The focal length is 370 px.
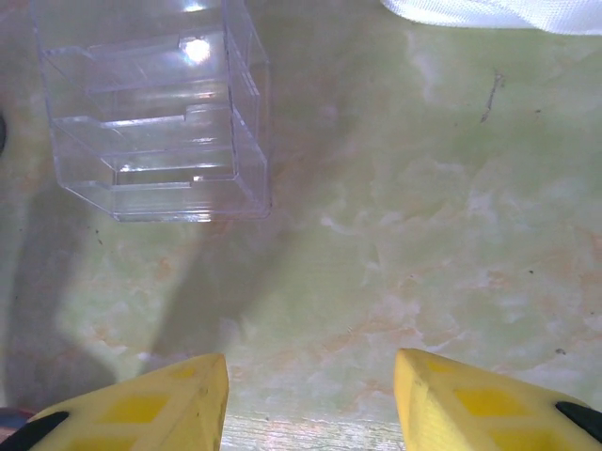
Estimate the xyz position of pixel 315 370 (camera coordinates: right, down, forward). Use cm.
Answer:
(0.7, 8.3, 20.9)

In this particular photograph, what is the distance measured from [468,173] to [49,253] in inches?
10.71

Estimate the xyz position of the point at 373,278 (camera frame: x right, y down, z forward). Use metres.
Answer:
(0.039, 0.029, 0.202)

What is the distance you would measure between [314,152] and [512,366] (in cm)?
15.5

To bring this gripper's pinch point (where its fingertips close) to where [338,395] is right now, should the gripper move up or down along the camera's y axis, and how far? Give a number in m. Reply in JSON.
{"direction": "down", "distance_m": 0.059}

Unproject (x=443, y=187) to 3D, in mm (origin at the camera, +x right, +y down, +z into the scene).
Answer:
(75, -21, 196)

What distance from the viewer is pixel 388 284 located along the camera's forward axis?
20.1 centimetres

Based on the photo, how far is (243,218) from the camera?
219mm

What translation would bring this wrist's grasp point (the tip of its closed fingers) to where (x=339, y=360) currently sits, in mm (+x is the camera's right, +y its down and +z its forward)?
(18, 39, 113)

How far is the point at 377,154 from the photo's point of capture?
20.3 centimetres

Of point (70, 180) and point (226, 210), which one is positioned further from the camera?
point (70, 180)

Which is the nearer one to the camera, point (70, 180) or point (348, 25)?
point (348, 25)

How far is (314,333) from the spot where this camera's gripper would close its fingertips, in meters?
0.119

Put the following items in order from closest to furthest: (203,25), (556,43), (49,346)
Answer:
(556,43)
(203,25)
(49,346)

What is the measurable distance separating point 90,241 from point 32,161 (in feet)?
0.244

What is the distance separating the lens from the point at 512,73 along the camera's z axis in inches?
7.44

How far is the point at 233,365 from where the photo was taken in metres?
0.219

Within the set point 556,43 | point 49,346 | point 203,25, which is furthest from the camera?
point 49,346

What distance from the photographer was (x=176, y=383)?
0.074 m

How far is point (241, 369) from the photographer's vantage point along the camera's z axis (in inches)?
8.58

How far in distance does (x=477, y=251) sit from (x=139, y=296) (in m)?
0.203

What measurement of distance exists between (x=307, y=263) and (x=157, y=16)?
18.6 centimetres

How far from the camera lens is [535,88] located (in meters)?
0.186

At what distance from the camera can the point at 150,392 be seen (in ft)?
0.233

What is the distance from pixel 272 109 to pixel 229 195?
2.26 inches

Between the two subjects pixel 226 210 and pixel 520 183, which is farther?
pixel 226 210

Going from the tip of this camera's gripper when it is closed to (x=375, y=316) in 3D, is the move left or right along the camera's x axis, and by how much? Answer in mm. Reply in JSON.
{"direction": "right", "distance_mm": 38}
